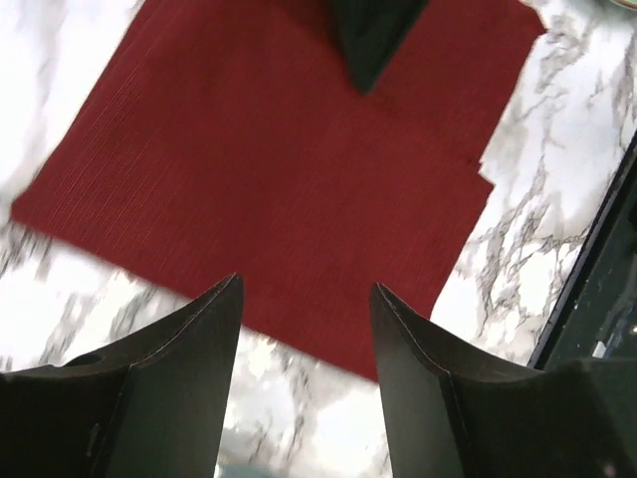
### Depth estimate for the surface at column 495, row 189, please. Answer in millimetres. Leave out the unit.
311

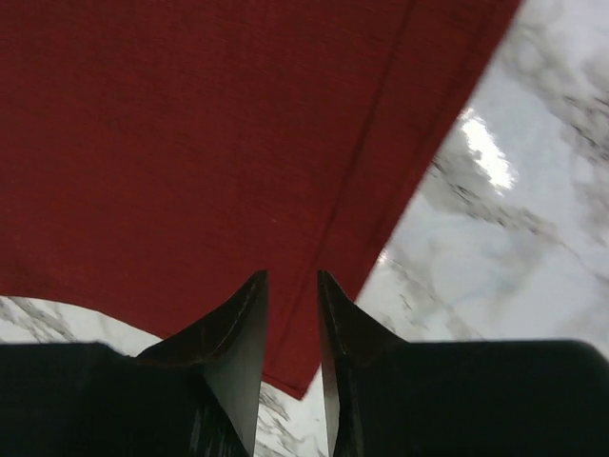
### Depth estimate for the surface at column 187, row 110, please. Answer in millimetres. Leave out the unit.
182

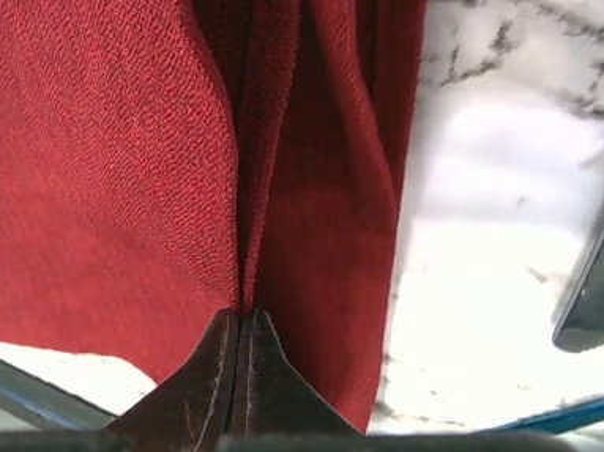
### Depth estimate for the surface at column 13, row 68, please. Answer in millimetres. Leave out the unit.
166

